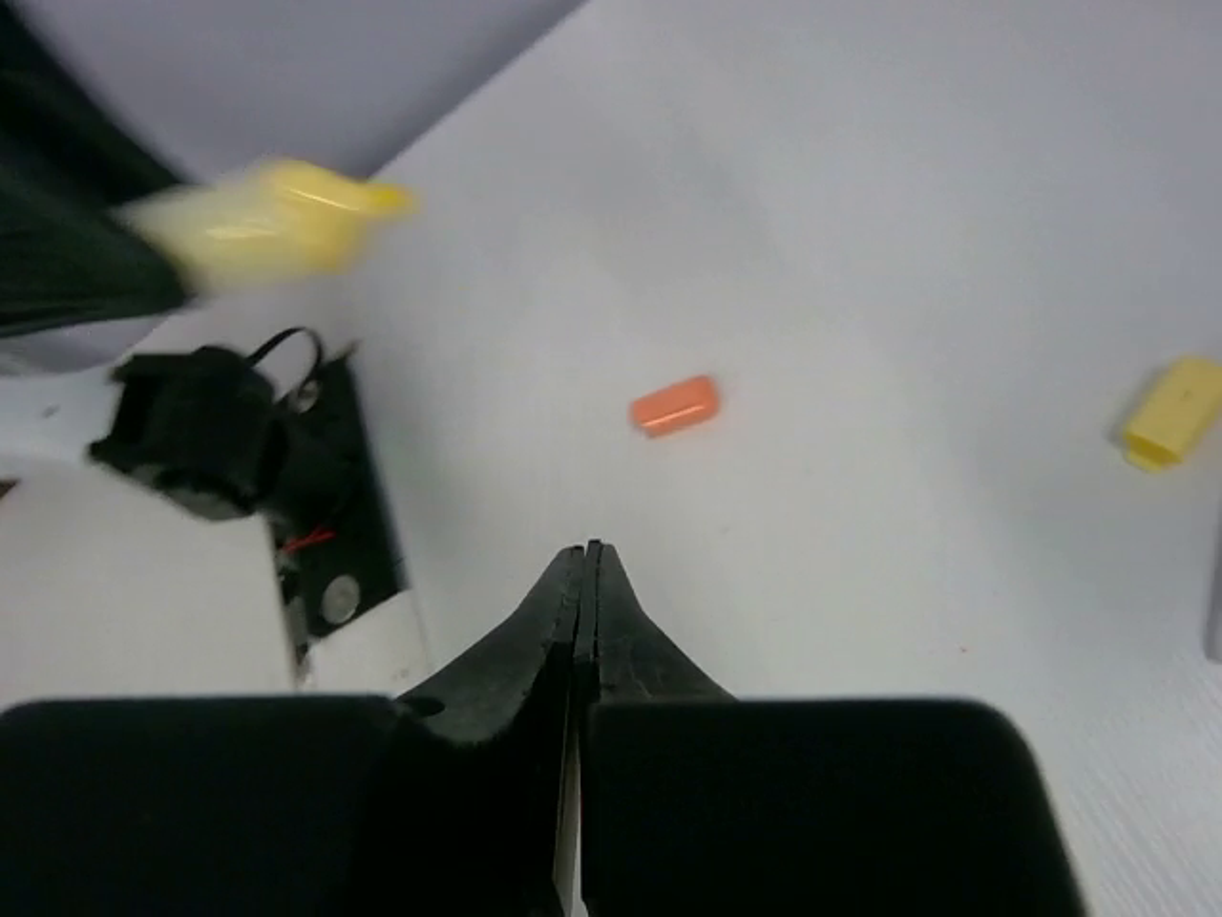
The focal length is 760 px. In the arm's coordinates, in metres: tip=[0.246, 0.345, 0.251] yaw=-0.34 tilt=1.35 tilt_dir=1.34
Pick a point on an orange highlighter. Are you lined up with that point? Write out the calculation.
Orange highlighter: pixel (673, 409)
Spot straight below the gripper: (826, 703)
Error right in the image ≈ -0.055 m
Error up in the image ≈ 0.148 m
Image right, in the arm's axes = (cos(yaw), sin(yaw)) = (cos(-0.34), sin(-0.34)) = (0.943, -0.333)
Image up, in the arm's axes = (-sin(yaw), cos(yaw)) = (0.333, 0.943)
Move = error right × image right + error up × image up = -0.055 × (0.943, -0.333) + 0.148 × (0.333, 0.943) = (-0.003, 0.158) m
Goal = tip + move = (0.246, 0.345) + (-0.003, 0.158) = (0.243, 0.503) m
Distance to move = √((-0.003)² + 0.158²) = 0.158 m
Lined up (within 0.02 m)? 0.158 ≥ 0.02, so no
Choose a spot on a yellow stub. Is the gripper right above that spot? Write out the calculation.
Yellow stub: pixel (1177, 411)
Spot straight below the gripper: (826, 703)
Error right in the image ≈ 0.152 m
Error up in the image ≈ 0.094 m
Image right, in the arm's axes = (cos(yaw), sin(yaw)) = (cos(-0.34), sin(-0.34)) = (0.943, -0.333)
Image up, in the arm's axes = (-sin(yaw), cos(yaw)) = (0.333, 0.943)
Move = error right × image right + error up × image up = 0.152 × (0.943, -0.333) + 0.094 × (0.333, 0.943) = (0.175, 0.038) m
Goal = tip + move = (0.246, 0.345) + (0.175, 0.038) = (0.421, 0.383) m
Distance to move = √(0.175² + 0.038²) = 0.179 m
Lined up (within 0.02 m)? 0.179 ≥ 0.02, so no
